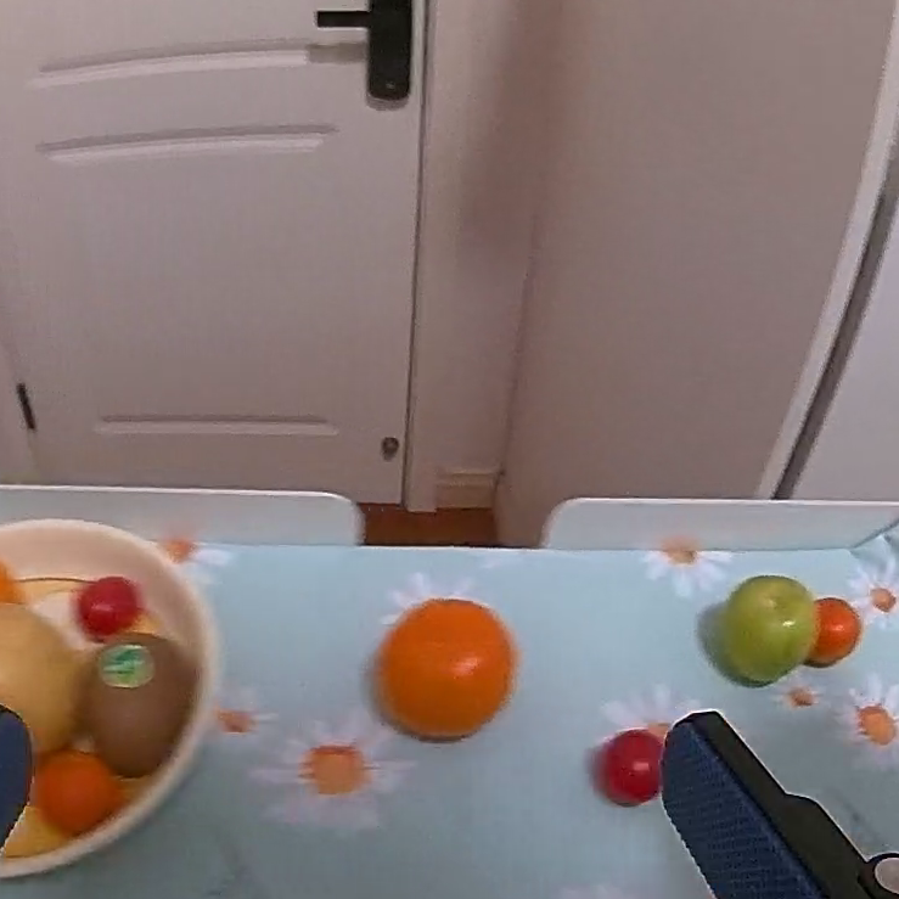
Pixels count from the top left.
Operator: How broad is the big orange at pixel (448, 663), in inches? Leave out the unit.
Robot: 2.3
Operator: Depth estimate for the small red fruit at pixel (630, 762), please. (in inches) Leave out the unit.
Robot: 11.2
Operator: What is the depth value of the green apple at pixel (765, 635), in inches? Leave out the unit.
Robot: 12.5
